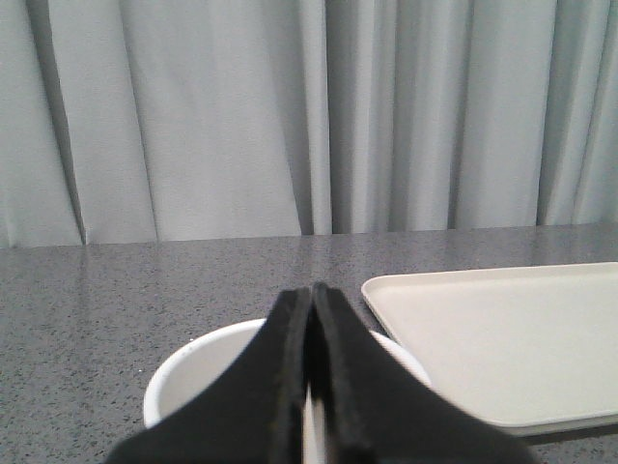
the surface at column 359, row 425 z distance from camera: 6.2 cm.
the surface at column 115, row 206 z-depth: 60.0 cm.
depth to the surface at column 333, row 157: 66.8 cm.
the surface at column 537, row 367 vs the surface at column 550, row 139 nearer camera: The surface at column 537, row 367.
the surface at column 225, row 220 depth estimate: 63.6 cm.
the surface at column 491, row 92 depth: 67.4 cm.
